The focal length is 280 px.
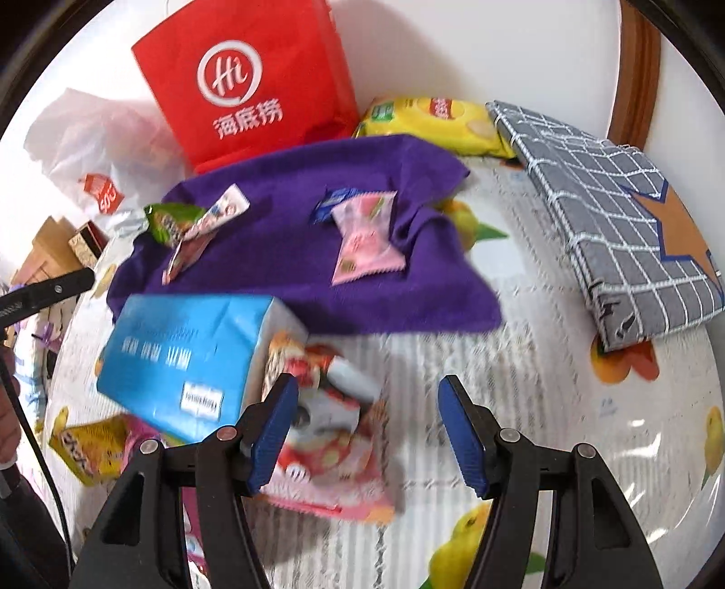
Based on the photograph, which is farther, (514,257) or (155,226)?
(155,226)

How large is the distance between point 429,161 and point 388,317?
0.17m

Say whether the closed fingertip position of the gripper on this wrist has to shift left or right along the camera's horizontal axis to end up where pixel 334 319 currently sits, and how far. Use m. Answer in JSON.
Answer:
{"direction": "left", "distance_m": 0.022}

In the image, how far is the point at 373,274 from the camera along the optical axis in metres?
0.19

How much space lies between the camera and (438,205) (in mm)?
219

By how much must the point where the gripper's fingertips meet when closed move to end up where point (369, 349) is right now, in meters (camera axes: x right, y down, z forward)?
(0.000, -0.010, 0.048)

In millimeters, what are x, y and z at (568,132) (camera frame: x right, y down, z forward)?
(285, -251, 260)

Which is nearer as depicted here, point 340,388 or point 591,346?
point 340,388

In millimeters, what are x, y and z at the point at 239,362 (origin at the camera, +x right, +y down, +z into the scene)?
(-61, 26, 121)

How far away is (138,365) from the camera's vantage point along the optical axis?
0.13 meters

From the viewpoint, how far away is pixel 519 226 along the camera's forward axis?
0.21 meters

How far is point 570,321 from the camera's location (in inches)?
6.24

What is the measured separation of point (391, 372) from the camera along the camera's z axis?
16.6 cm

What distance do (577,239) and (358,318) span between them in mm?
169

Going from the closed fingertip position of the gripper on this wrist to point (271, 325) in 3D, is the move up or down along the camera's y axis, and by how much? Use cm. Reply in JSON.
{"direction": "up", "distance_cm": 2.7}

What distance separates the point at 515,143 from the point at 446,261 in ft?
0.55

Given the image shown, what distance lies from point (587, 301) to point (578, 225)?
0.06m

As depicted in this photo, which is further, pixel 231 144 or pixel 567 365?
pixel 231 144

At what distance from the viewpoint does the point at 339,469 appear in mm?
112

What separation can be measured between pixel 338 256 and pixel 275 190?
14.7cm

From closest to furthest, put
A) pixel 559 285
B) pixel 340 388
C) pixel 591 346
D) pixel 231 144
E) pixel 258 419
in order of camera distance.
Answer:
pixel 258 419, pixel 340 388, pixel 591 346, pixel 559 285, pixel 231 144

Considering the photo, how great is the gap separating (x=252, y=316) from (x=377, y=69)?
37.5cm

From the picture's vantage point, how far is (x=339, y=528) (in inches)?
4.76

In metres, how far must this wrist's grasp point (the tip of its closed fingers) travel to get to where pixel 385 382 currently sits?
0.04

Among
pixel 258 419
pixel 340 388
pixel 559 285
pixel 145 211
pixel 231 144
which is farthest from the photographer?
pixel 231 144

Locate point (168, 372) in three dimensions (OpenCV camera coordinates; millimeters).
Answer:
(-109, 35, 121)

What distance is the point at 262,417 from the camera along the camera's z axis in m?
0.08
